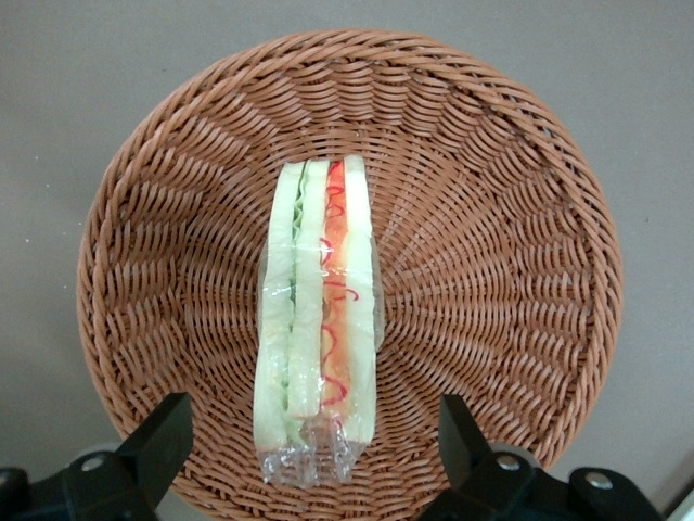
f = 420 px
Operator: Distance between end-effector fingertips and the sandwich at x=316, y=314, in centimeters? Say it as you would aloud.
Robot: Four centimetres.
